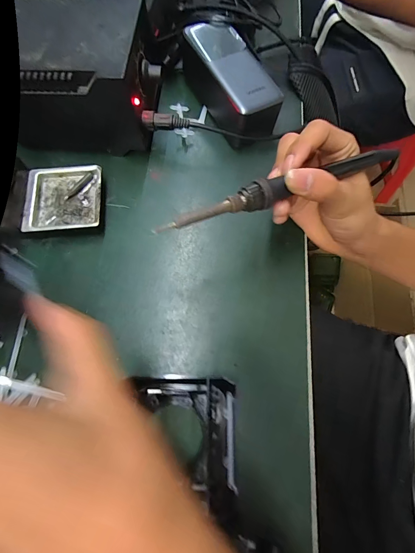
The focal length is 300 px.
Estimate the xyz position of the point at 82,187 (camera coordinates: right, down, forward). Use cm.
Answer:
(-12.5, -9.0, 30.1)

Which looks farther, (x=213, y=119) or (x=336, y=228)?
(x=213, y=119)

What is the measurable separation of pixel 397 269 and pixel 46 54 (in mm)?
381

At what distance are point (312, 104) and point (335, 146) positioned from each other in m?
0.162

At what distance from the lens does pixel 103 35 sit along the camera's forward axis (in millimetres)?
258

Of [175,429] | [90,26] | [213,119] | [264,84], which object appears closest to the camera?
[175,429]

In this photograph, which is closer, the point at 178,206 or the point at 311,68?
the point at 178,206

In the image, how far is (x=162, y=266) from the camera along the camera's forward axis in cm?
28.8

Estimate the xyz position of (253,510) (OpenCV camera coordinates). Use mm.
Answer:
(33, 165, 212)

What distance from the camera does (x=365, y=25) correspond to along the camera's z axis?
53.8 centimetres

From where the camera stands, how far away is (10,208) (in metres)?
0.277

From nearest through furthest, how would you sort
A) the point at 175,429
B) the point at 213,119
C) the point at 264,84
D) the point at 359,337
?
1. the point at 175,429
2. the point at 264,84
3. the point at 213,119
4. the point at 359,337

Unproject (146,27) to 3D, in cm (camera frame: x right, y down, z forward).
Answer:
(-6.5, -26.3, 31.7)

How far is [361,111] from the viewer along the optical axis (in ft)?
1.851

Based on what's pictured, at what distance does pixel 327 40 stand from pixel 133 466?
789mm

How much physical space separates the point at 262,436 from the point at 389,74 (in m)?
0.626

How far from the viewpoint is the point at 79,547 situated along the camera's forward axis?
92 mm

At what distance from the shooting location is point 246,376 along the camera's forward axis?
10.16 inches

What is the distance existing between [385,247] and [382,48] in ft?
1.538

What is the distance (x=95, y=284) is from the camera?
0.283 meters

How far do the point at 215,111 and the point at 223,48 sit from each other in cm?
5.9

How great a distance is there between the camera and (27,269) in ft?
0.665

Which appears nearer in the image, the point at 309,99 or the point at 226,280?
the point at 226,280
